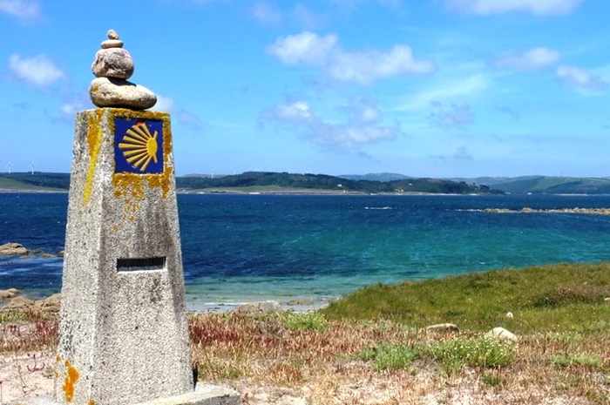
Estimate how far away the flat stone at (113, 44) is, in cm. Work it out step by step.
Edge pixels: (100, 45), (123, 43)
Real size ≈ 29.7 cm
Size in pixels = √((123 - 100)² + (45 - 43)²) = 23 px
Focal length ≈ 640 px
Depth = focal length × real size / size in pixels = 640 × 29.7 / 23 = 826.4 cm
